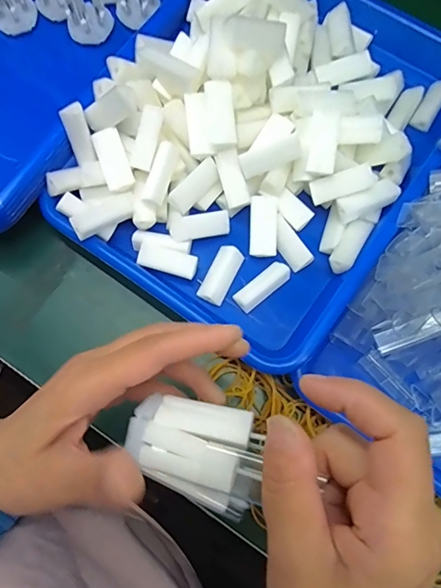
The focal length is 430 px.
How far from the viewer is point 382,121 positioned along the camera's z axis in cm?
33.5

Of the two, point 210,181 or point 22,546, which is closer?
point 22,546

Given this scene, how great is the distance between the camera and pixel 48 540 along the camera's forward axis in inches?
11.66

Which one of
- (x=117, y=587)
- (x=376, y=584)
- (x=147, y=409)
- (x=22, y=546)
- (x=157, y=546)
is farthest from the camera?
(x=157, y=546)

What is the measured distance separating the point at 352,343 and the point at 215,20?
0.259 m

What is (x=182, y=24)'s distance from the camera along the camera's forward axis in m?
0.383

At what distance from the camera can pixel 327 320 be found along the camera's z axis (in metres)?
0.317

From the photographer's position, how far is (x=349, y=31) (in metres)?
0.396

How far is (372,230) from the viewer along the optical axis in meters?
0.343

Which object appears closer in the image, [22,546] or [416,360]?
[22,546]

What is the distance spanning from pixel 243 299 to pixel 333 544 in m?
0.198

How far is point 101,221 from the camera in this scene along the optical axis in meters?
0.325

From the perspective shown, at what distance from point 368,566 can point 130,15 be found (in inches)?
16.99

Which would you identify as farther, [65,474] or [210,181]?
[210,181]

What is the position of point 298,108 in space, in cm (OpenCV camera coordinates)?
(5.9, -14.1, 34.3)

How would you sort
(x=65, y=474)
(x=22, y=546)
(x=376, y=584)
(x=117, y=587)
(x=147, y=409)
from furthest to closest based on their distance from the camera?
(x=117, y=587), (x=22, y=546), (x=147, y=409), (x=65, y=474), (x=376, y=584)

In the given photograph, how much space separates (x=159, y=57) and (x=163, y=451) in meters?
0.290

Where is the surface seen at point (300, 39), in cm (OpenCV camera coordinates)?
(6.5, -20.9, 37.4)

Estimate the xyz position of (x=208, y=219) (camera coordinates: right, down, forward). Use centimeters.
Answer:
(-1.0, -5.8, 34.1)

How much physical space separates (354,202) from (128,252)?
0.179 metres

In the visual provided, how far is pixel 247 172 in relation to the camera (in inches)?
13.33

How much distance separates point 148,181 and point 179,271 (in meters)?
0.072

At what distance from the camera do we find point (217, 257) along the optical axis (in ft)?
1.135
